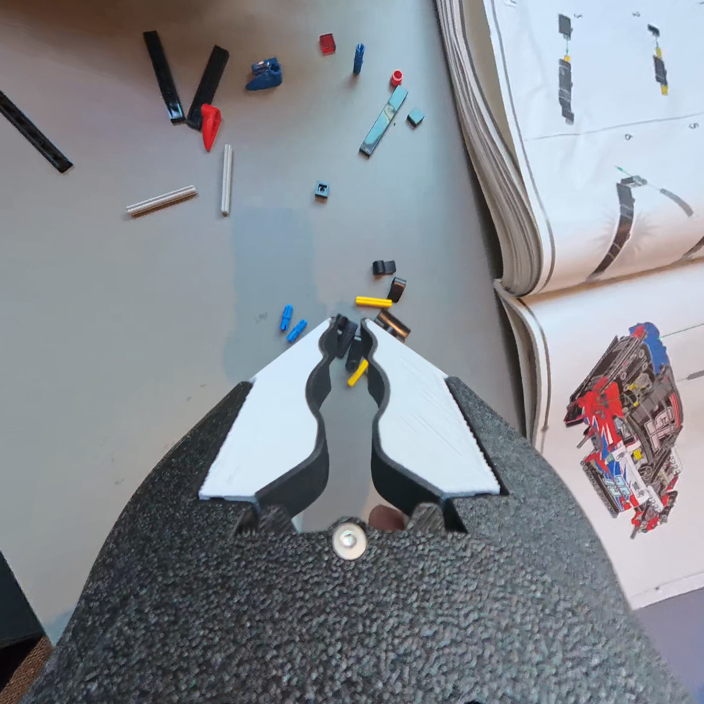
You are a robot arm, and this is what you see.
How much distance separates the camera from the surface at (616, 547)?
8.8 inches
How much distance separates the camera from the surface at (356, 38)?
7.3 inches
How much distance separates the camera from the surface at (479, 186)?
7.9 inches
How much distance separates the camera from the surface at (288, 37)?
7.0 inches
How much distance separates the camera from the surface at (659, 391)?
7.9 inches
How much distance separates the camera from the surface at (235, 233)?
7.1 inches
